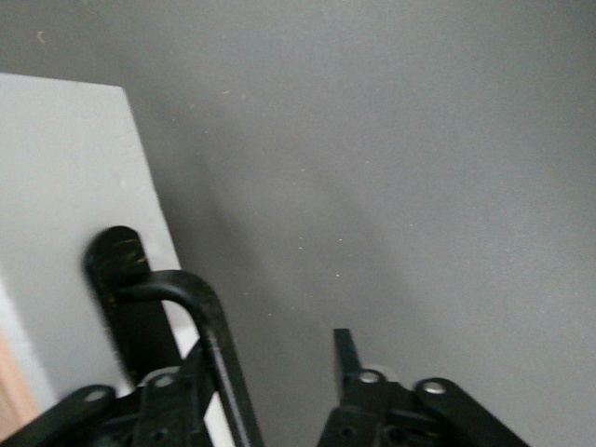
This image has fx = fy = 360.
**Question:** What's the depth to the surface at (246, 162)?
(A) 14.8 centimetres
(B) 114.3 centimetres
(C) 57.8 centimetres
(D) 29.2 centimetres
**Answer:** D

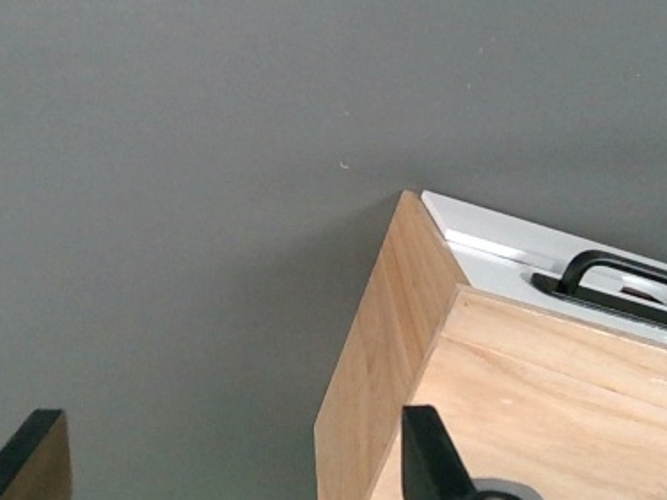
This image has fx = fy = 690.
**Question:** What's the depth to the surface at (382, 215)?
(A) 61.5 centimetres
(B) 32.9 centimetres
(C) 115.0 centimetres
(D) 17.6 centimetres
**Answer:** A

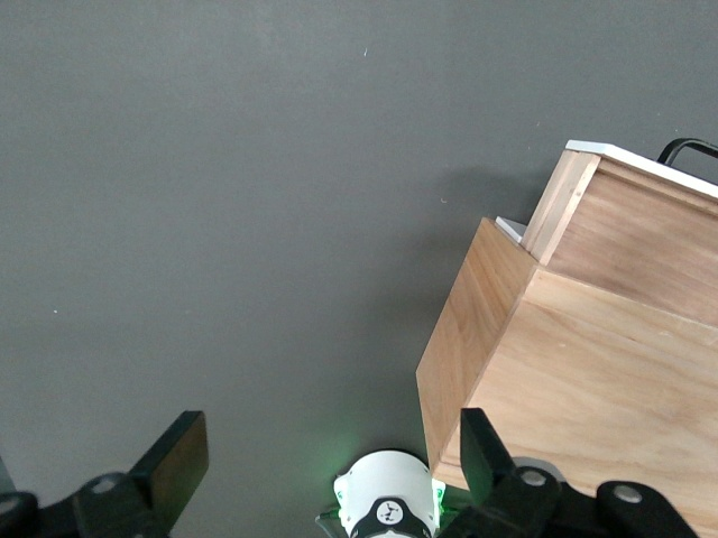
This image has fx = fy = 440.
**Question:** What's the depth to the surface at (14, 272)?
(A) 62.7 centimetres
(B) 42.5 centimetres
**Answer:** A

